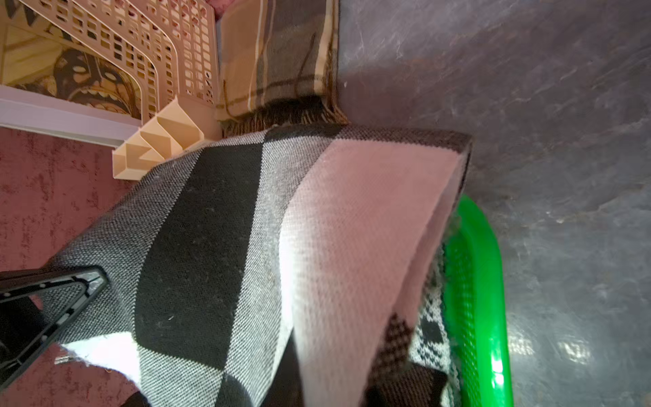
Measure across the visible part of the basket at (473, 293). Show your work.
Physical size ≈ 4.9 cm
Edge pixels: (444, 304), (504, 299)
Apparent size = √((504 − 444)² + (304 − 299)²) = 60 px
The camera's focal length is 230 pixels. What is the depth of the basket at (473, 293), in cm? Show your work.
Depth = focal length × physical size ÷ apparent size = 230 × 4.9 ÷ 60 = 18.8 cm
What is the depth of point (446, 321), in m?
0.198
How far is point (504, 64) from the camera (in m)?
0.245
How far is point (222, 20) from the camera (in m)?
0.476
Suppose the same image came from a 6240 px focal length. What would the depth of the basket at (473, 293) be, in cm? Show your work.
Depth = focal length × physical size ÷ apparent size = 6240 × 4.9 ÷ 60 = 509.6 cm
